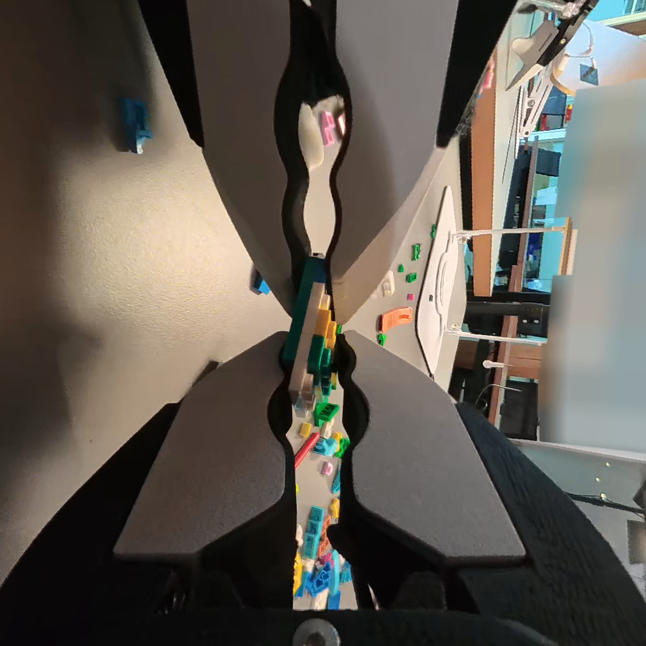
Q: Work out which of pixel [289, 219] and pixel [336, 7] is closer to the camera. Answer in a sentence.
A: Pretty sure it's pixel [336, 7].
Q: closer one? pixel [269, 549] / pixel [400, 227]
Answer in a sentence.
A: Pixel [269, 549] is closest.
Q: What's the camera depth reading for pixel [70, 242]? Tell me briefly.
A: Roughly 116 millimeters from the viewpoint.
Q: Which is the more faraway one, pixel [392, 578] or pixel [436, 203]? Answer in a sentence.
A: Pixel [436, 203] is further.
